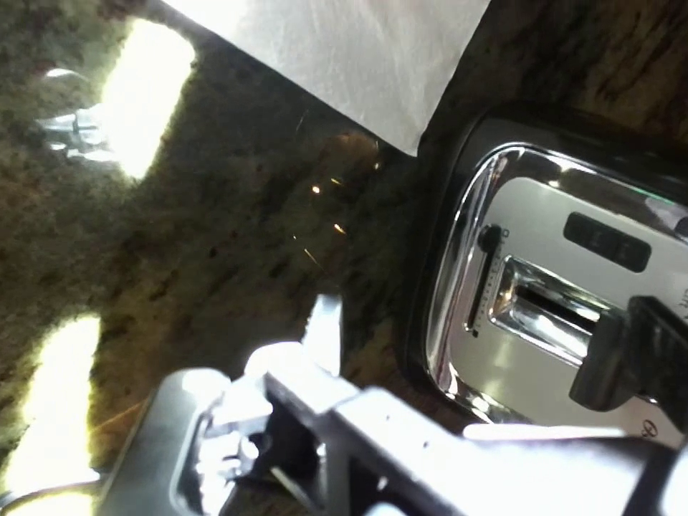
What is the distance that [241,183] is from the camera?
22.9 centimetres

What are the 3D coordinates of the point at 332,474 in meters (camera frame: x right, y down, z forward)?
(-0.002, 0.040, 0.098)

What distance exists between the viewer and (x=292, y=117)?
0.23m

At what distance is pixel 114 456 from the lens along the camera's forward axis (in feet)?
0.80

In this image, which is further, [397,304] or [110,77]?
[397,304]

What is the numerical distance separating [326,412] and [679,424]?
0.302 ft

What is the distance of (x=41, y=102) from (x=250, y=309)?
118mm

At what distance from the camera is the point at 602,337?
0.592 ft

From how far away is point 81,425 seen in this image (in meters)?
0.23

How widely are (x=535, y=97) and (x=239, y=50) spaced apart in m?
0.18

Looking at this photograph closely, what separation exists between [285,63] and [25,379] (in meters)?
0.16

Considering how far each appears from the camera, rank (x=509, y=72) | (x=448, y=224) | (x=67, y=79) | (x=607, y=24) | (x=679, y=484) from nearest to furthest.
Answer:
(x=679, y=484) < (x=67, y=79) < (x=448, y=224) < (x=509, y=72) < (x=607, y=24)

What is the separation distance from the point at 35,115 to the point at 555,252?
0.664 ft

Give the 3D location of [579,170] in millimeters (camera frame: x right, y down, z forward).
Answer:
(99, -37, 215)

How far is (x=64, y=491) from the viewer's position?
0.24 m

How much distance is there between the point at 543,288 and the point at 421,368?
81 mm

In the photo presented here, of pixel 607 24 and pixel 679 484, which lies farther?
pixel 607 24

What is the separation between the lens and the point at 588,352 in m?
0.18

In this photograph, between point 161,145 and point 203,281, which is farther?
point 203,281

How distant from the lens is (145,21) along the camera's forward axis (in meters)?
0.19

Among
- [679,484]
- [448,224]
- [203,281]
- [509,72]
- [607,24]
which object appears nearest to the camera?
[679,484]

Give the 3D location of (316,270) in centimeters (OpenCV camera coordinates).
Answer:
(-1.4, 0.6, 26.7)

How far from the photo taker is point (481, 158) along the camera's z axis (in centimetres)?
24.7
